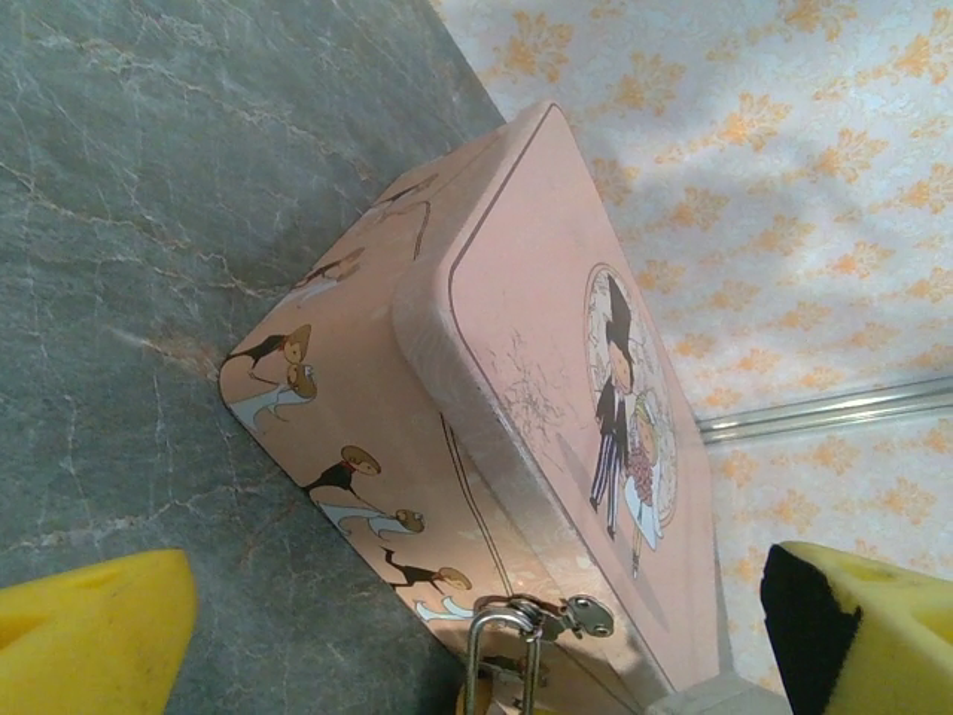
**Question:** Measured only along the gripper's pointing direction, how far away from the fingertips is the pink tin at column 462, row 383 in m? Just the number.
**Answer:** 0.06

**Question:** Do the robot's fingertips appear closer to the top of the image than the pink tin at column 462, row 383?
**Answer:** no

